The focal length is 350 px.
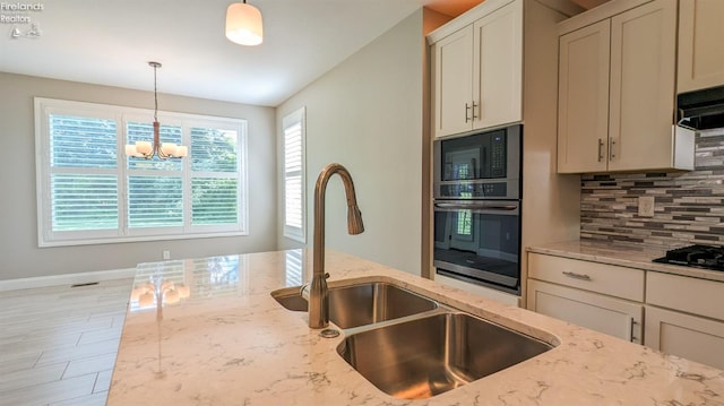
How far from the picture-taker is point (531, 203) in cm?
208

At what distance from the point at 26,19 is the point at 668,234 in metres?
4.93

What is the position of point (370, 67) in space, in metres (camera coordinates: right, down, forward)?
(0.08, -1.29, 3.32)

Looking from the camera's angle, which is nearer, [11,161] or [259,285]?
[259,285]

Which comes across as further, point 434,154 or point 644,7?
point 434,154

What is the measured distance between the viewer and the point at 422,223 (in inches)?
105

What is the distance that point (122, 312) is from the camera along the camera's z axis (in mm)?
3555

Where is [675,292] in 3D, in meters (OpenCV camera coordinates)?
(1.33, 0.38, 1.49)

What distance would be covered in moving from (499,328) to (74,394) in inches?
99.9

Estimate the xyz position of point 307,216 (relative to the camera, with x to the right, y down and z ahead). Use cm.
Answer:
(-73, 18, 468)

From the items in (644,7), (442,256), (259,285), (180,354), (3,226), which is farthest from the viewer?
(3,226)

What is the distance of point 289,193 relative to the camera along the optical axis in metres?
5.34

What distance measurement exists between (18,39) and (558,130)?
15.3 feet

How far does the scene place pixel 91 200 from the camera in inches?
183

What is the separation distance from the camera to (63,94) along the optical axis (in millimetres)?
4461

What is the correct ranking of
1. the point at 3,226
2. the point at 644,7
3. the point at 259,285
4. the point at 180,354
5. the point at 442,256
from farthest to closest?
the point at 3,226 → the point at 442,256 → the point at 644,7 → the point at 259,285 → the point at 180,354

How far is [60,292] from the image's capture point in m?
4.18

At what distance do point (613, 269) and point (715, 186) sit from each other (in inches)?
30.4

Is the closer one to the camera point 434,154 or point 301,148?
point 434,154

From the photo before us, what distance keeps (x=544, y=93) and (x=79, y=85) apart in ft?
17.8

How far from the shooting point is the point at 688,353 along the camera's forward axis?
146 cm

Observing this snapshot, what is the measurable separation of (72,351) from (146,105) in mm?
3475

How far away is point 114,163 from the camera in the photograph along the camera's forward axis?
475 cm
